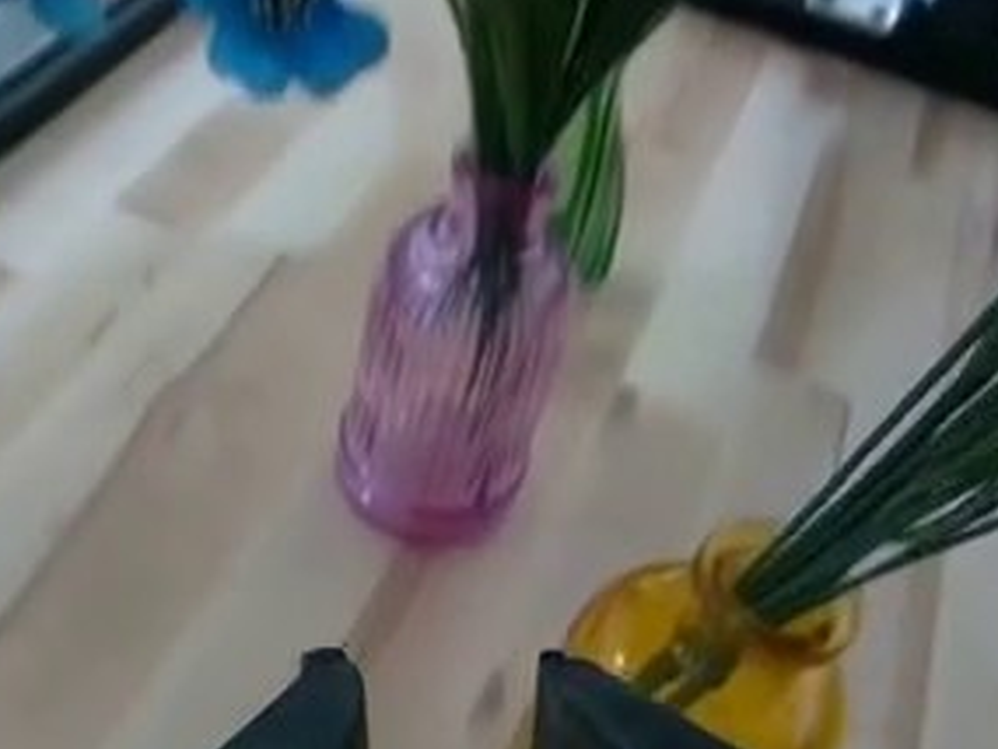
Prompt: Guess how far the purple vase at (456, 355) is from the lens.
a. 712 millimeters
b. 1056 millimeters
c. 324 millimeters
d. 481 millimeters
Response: c.

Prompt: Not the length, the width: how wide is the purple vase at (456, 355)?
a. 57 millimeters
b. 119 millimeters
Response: a.

